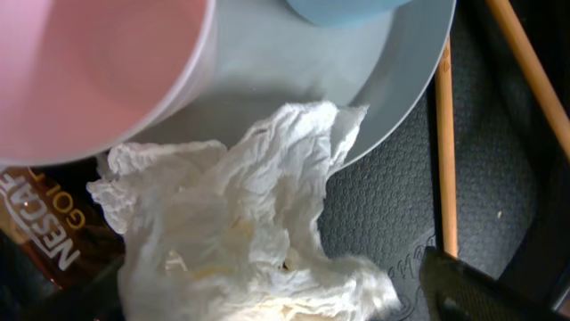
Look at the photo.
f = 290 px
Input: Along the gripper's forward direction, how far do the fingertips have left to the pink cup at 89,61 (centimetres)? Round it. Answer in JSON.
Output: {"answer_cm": 5}
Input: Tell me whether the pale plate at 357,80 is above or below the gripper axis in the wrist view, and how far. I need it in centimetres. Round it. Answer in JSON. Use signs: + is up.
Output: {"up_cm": 4}
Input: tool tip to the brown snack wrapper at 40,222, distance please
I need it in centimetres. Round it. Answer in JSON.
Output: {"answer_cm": 9}
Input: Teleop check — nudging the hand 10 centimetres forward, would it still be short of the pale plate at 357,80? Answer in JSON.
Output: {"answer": false}
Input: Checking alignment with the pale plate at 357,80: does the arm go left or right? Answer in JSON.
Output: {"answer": "right"}
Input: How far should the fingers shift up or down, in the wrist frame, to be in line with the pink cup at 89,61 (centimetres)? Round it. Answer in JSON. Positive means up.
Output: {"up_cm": 6}
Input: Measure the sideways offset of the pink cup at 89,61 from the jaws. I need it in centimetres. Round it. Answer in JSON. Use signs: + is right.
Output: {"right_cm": -8}
